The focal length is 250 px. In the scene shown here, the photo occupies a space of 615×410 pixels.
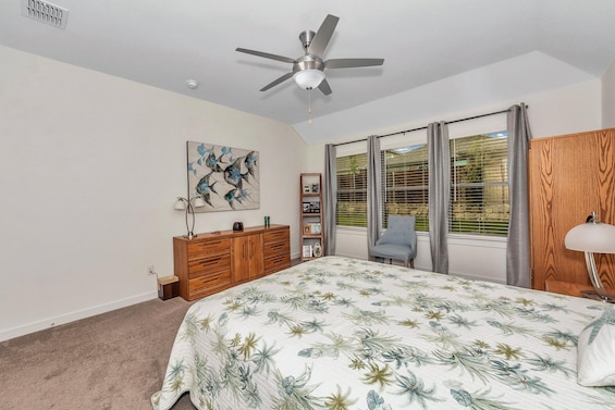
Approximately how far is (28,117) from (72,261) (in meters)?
1.50

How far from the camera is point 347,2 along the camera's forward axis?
1885 millimetres

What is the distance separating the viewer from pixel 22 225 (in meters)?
2.33

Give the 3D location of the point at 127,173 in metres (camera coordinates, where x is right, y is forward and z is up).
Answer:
(-2.18, 2.97, 0.38)

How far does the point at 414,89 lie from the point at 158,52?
3074 millimetres

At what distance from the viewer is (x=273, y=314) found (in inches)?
54.7

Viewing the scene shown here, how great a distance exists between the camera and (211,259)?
334cm

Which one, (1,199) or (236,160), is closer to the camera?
(1,199)

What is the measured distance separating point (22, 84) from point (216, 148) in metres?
2.04

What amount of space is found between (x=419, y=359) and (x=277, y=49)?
2.63 meters

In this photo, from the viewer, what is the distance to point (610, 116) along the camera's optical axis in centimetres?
254

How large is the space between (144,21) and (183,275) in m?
2.69

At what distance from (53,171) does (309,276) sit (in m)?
2.82

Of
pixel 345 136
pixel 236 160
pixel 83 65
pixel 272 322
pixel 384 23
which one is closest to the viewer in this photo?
pixel 272 322

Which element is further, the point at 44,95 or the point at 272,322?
the point at 44,95

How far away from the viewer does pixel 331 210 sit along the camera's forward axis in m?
4.96

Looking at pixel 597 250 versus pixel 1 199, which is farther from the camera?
pixel 1 199

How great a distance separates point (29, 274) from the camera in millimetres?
2364

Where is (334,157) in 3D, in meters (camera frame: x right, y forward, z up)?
(0.51, 4.96, 0.94)

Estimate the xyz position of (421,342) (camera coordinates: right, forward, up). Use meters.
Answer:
(0.49, 1.14, -0.59)

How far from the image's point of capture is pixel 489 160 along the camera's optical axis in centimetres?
352

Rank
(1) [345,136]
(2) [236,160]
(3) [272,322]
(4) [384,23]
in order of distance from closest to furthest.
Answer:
(3) [272,322] < (4) [384,23] < (2) [236,160] < (1) [345,136]

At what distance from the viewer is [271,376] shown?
1055 mm
